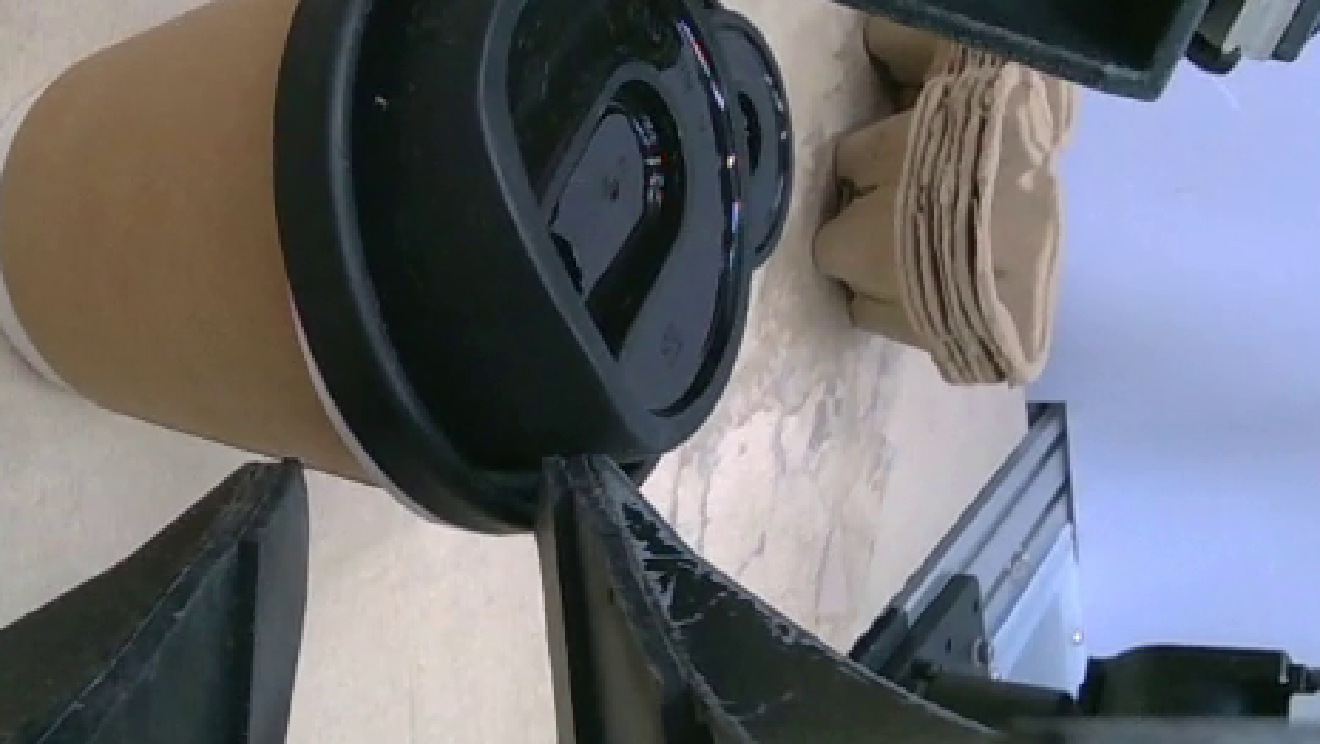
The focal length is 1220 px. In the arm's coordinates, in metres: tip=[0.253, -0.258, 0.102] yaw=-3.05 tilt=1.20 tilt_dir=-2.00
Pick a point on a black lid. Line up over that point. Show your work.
Black lid: at (503, 123)
Where the gripper would land: (428, 485)
Error right in the picture ≈ -0.011 m (as if seen from straight overhead; perspective puts the point's pixel right of the landing spot)
Error up in the picture ≈ 0.040 m
Picture right, in the arm's axes = (cos(yaw), sin(yaw)) = (cos(-3.05), sin(-3.05)) = (-0.996, -0.091)
Picture up, in the arm's axes = (-sin(yaw), cos(yaw)) = (0.091, -0.996)
Move = error right × picture right + error up × picture up = -0.011 × (-0.996, -0.091) + 0.040 × (0.091, -0.996) = (0.015, -0.039) m
New position = tip + move = (0.253, -0.258) + (0.015, -0.039) = (0.268, -0.297) m
Length of the move = √(0.015² + (-0.039)²) = 0.042 m
Lined up before the move (within 0.02 m)? 0.042 ≥ 0.02, so no
